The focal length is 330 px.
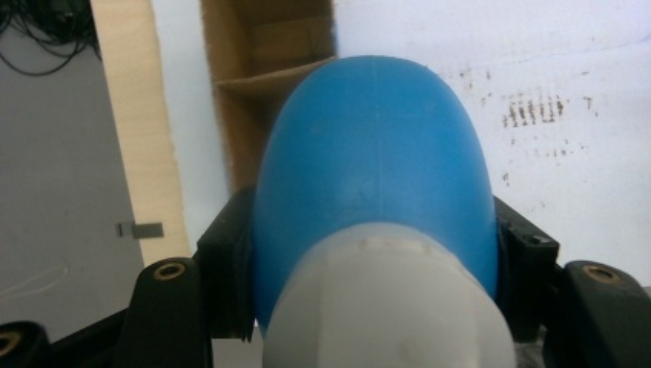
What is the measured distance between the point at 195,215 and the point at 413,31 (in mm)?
363

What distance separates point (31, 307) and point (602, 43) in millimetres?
1725

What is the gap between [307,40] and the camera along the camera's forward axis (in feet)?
1.32

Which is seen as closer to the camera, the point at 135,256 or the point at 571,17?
the point at 571,17

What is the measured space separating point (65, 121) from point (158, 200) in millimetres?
962

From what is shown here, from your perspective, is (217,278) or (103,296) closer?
(217,278)

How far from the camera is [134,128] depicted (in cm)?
44.5

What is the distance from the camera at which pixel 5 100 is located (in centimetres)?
112.8

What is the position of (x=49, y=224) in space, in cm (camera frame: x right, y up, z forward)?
(-97.0, -14.2, 116.1)

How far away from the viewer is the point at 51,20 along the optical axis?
1.08 m

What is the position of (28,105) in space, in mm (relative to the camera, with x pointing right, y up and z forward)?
(-1011, 270, 1125)

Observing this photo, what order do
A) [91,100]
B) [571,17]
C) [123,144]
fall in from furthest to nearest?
[91,100] → [123,144] → [571,17]

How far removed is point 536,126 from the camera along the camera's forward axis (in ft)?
1.33

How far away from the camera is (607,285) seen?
0.206 ft

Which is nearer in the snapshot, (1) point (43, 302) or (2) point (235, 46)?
(2) point (235, 46)

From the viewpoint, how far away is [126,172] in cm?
45.7

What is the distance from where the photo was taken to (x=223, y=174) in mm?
436

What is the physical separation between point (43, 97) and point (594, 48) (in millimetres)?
1472

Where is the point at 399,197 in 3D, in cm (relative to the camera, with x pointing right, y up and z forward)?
(1.6, -0.3, 7.1)

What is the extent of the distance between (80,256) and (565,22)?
146.0 centimetres

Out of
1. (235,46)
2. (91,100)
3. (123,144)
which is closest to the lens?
(235,46)

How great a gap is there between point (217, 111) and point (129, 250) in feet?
3.68

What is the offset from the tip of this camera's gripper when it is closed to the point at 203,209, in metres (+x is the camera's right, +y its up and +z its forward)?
(-0.172, -0.026, 0.330)

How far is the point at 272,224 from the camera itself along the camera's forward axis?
0.08 metres

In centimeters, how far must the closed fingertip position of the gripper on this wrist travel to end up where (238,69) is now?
26.9

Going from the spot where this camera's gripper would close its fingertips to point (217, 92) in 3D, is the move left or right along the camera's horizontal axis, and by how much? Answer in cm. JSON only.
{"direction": "left", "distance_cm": 9.3}

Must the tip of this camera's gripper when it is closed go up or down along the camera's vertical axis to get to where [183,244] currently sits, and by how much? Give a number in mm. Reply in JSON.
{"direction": "down", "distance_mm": 76}
